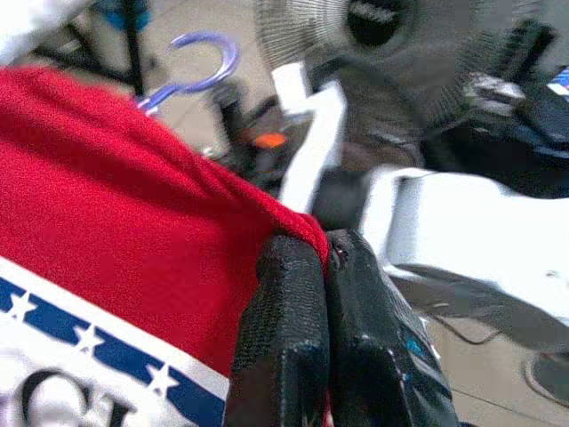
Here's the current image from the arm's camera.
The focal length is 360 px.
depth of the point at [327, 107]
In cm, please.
17.2 cm

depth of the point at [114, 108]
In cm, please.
11.0 cm

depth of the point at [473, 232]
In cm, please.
15.3 cm

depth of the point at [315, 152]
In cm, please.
16.5 cm

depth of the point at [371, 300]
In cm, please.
6.3 cm

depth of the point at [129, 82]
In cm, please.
71.8 cm

